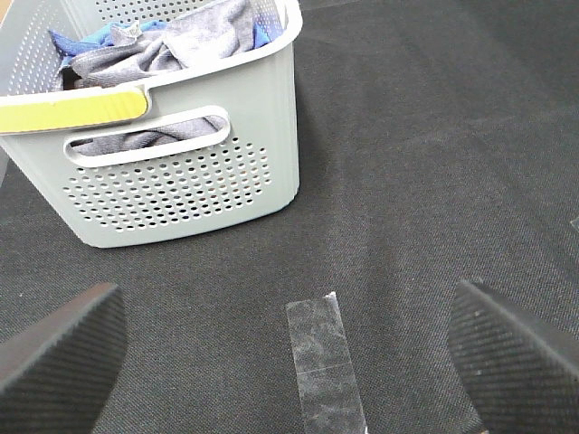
How far left or right of the fingertips is the yellow strip at <77, 110> (mm)? 136 to the left
You're trying to reach the slate-grey towel at <173, 46>. Move left or right? left
How far ahead, along the approach direction, is the slate-grey towel at <173, 46> from the gripper fingers (mm)? Number only. 406
What forward distance along the tool axis separates the fingertips from the yellow strip at <77, 110> (mm)? Number only. 197
How far should the fingers shift up or down, in the wrist frame, to be in line with the yellow strip at <77, 110> (mm)? 21 up
